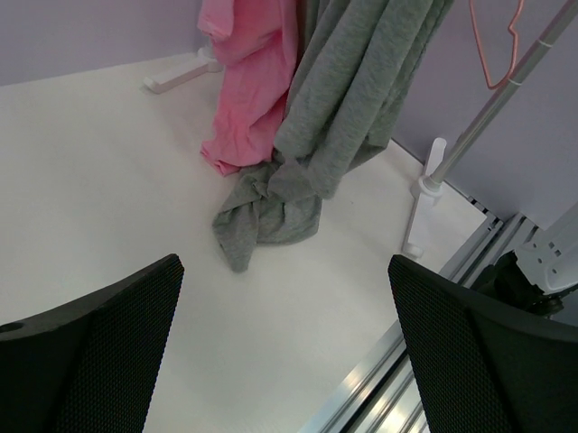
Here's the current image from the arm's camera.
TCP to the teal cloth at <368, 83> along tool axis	238 mm
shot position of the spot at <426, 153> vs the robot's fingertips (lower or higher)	higher
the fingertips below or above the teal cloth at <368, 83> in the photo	below
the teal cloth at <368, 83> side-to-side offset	75 mm right
